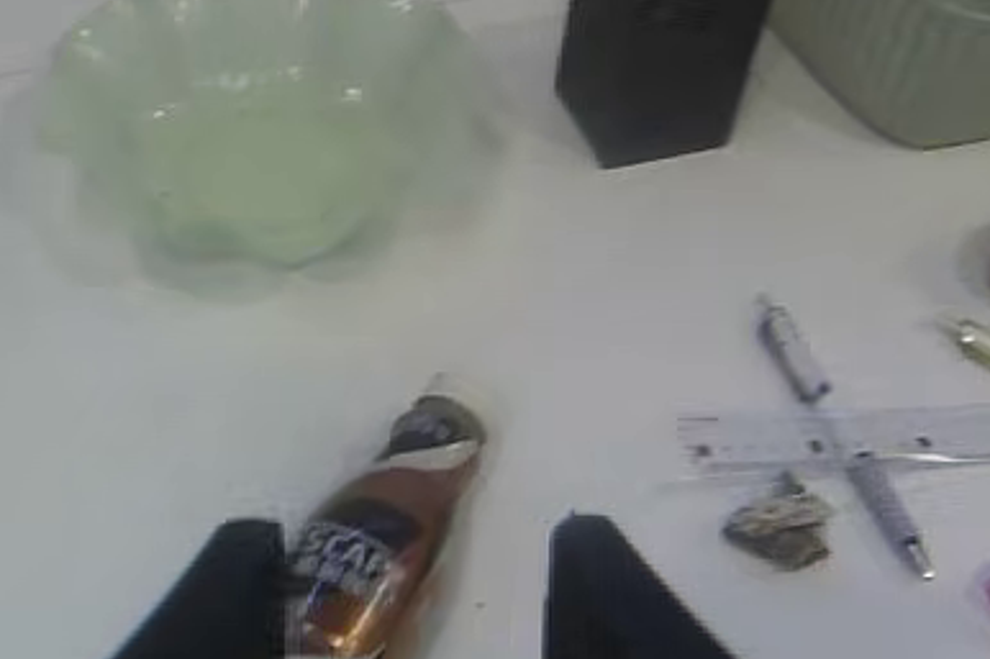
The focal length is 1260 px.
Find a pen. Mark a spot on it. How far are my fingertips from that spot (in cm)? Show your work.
Where the fingertips would meet: at (415, 608), depth ≈ 12.0 cm
Pen: at (780, 337), depth ≈ 56.4 cm
Ahead = object depth - fingertip depth = 56.4 - 12.0 = 44.4 cm
Right of the fingertips ≈ 17.1 cm
Down from the fingertips ≈ -0.4 cm
Total distance = sqrt(ahead^2 + right^2 + down^2) = sqrt(44.4^2 + 17.1^2 + (-0.4)^2) = 47.6 cm
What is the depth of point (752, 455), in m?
0.529
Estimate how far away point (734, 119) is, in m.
0.656
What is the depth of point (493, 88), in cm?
69.3
